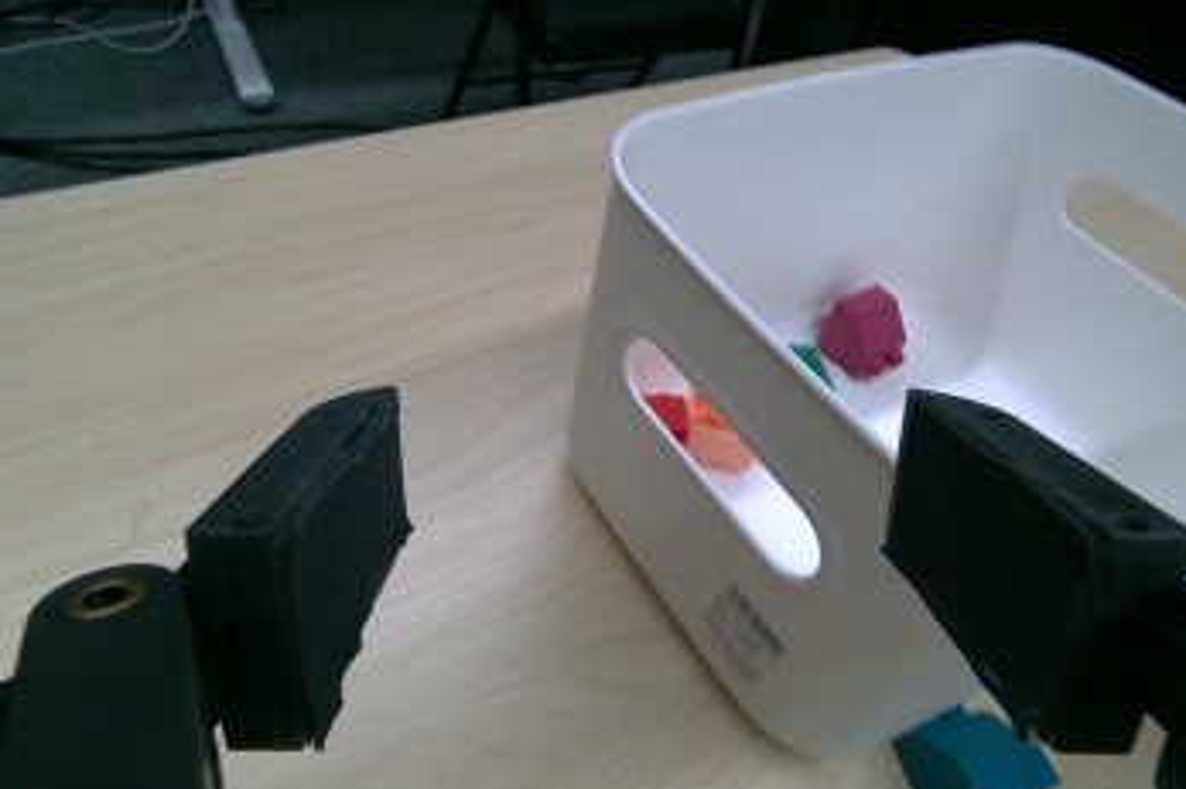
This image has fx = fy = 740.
In reality, the magenta brick is 3.9cm wide.
Relative to the camera, the magenta brick sits at a depth of 36.2cm.
